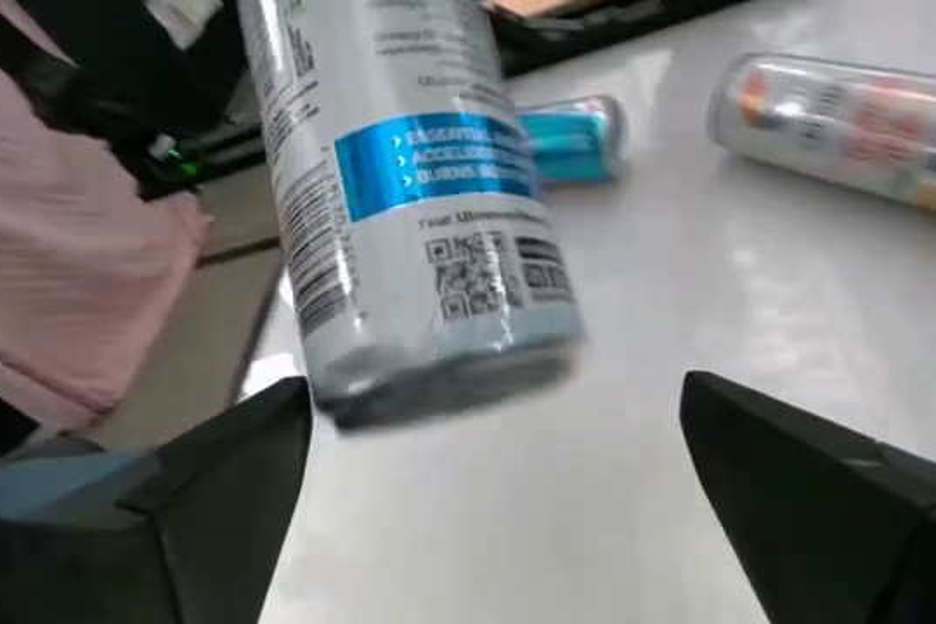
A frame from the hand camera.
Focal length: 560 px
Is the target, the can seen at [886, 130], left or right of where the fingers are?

right

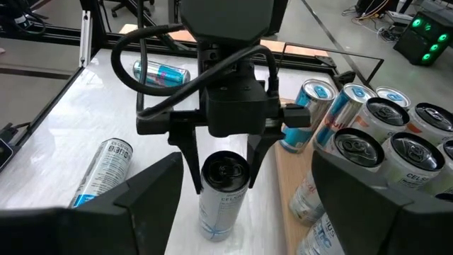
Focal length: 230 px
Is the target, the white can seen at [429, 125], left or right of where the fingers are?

right

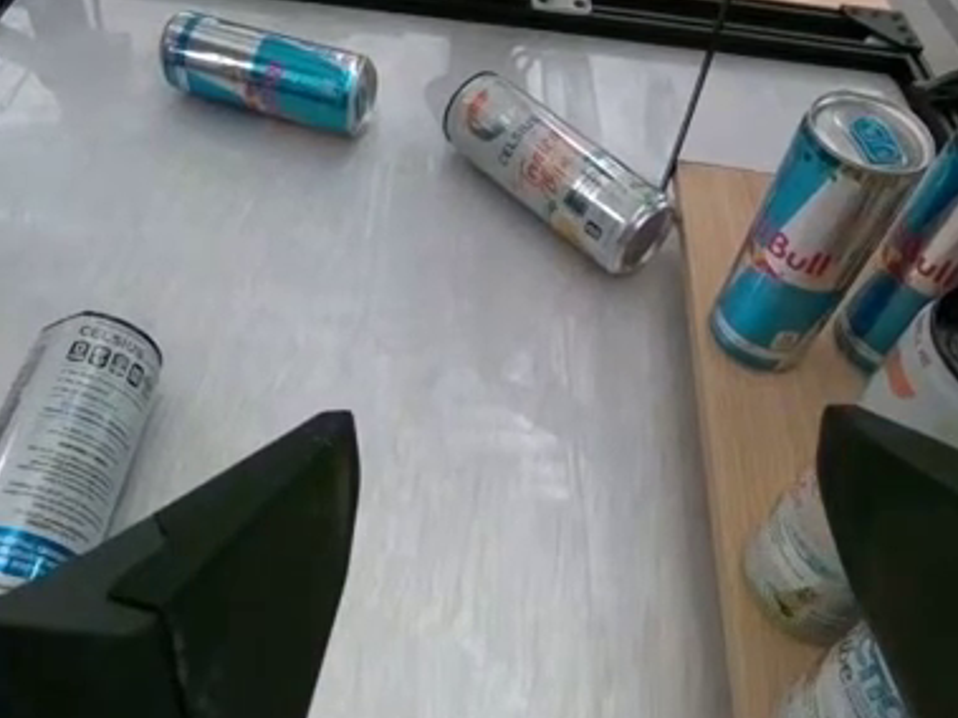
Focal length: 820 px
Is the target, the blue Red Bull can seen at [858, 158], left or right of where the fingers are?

right

